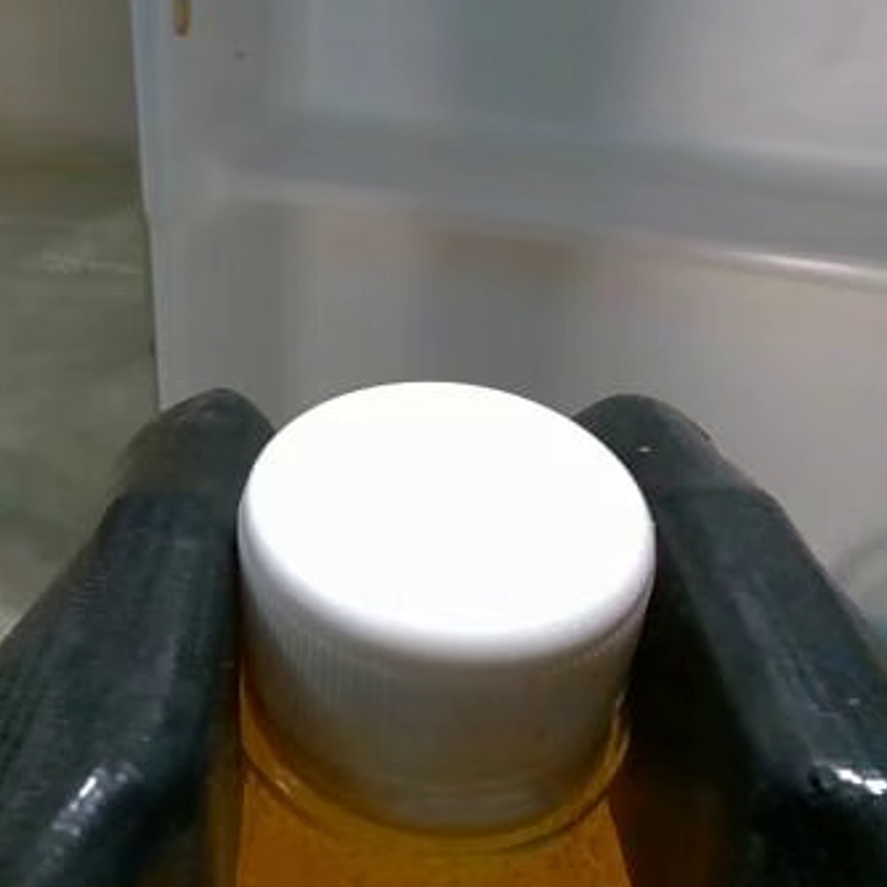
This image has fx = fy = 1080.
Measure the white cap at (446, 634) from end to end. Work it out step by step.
Actual span ≈ 3.2 cm
Endpoints: (446, 383), (446, 827)
Span in pixels = 827 − 383 = 444 px
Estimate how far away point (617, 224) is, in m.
0.317
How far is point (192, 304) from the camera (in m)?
0.382
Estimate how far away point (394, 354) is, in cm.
41.7
